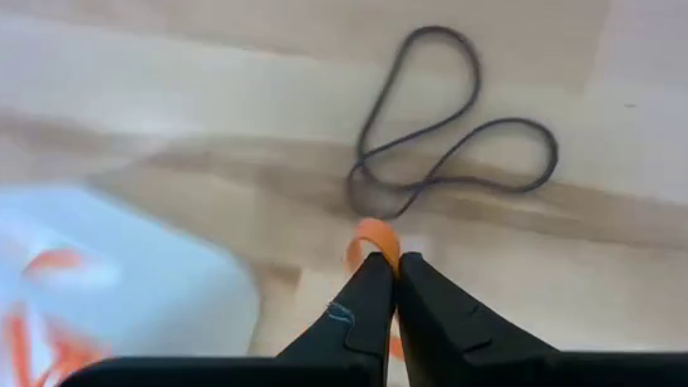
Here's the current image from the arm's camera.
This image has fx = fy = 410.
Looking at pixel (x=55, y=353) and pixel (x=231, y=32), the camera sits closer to pixel (x=231, y=32).
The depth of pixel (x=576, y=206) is 14.7 centimeters.
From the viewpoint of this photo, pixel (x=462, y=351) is 5.9 centimeters away.
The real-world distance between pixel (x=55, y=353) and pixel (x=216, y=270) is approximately 11.1 centimeters.
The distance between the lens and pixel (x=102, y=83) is 18.8 centimeters.
